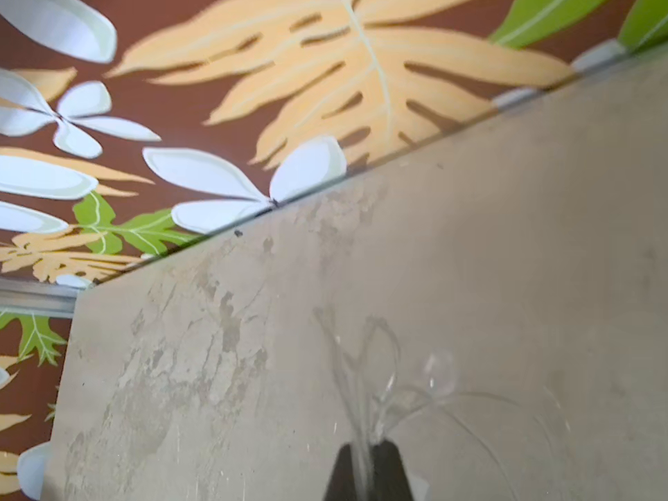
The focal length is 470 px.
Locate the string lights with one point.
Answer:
(426, 367)

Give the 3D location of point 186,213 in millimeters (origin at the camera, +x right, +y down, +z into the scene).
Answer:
(-132, -33, 432)

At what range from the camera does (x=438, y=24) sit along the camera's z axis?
20.3 cm

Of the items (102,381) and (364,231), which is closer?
(364,231)

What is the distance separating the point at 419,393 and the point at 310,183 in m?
0.168

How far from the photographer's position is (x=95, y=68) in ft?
0.791

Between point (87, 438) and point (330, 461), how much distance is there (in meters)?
0.390

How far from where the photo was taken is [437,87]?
0.805 feet

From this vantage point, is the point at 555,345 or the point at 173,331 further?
the point at 173,331

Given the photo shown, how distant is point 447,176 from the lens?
10.29 inches

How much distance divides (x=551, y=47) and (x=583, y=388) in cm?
14.6

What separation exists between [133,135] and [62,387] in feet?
1.561

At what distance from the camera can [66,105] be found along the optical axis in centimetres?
27.5

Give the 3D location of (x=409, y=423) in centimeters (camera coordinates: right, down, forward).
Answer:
(4.1, 8.4, 25.3)

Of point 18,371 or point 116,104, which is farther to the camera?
point 18,371

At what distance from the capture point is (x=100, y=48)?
8.94 inches

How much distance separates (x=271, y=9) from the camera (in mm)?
198

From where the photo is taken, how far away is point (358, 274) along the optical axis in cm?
29.9
